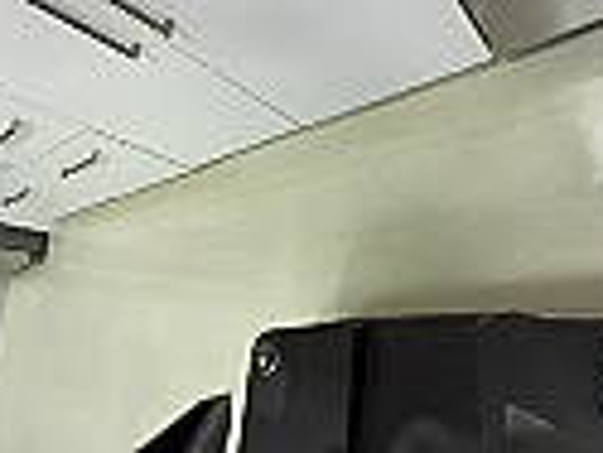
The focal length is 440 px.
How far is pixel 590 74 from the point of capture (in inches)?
32.13

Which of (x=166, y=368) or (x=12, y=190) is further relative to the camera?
(x=12, y=190)

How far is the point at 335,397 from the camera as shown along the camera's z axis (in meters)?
0.675

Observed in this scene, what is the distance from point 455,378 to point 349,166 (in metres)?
0.644

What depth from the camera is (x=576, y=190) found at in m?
0.791

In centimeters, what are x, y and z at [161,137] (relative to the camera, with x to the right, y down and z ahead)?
(-39.2, -25.1, 122.5)

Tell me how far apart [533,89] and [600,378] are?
24.39 inches

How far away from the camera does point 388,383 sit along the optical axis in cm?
66.9

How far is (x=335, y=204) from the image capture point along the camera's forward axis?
1.127 m

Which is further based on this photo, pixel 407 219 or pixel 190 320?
pixel 190 320

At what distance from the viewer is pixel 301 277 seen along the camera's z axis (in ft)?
3.758

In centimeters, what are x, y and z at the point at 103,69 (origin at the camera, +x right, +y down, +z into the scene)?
(-42.0, -33.4, 92.8)

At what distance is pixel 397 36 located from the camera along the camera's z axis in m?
0.796

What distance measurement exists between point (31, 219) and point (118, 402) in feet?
3.669

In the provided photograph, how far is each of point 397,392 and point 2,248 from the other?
86.12 inches

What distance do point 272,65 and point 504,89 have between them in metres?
0.488

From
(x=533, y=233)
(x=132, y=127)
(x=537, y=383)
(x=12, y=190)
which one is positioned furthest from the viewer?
(x=12, y=190)

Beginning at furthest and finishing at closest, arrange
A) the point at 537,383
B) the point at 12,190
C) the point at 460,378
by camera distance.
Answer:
the point at 12,190 > the point at 460,378 > the point at 537,383

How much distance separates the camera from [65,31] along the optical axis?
2.691 ft

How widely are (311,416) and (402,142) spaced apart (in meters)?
0.657

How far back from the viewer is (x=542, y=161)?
83.5 centimetres

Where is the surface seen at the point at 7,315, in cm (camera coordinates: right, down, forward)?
(-166.9, 50.8, 247.9)

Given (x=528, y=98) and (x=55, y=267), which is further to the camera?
(x=55, y=267)
